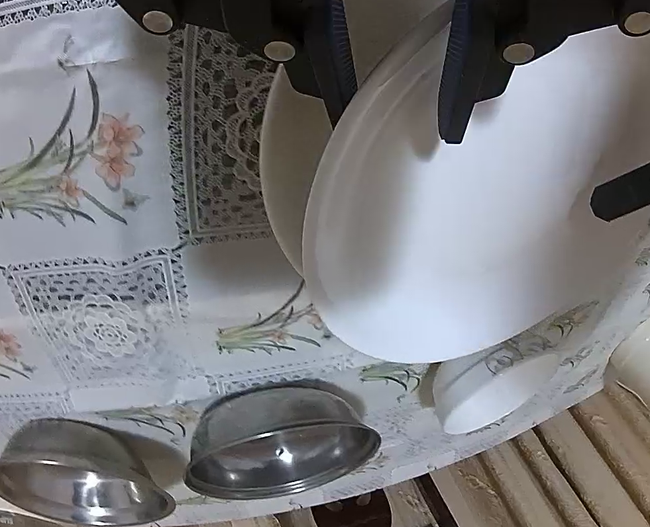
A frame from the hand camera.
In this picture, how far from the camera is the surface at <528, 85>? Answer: ~14.2 centimeters
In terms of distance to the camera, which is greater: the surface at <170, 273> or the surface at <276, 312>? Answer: The surface at <276, 312>
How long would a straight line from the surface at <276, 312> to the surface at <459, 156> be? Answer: ~13.0 centimeters
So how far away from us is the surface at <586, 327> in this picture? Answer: ~41.3 centimeters
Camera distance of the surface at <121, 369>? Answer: ~22.5 centimeters
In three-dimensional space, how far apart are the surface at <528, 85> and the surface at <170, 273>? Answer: ~18.2 centimeters
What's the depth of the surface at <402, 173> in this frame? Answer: ~15.1 centimeters
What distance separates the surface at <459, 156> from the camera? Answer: ~15.8 centimeters
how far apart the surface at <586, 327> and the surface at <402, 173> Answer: ~40.2 centimeters
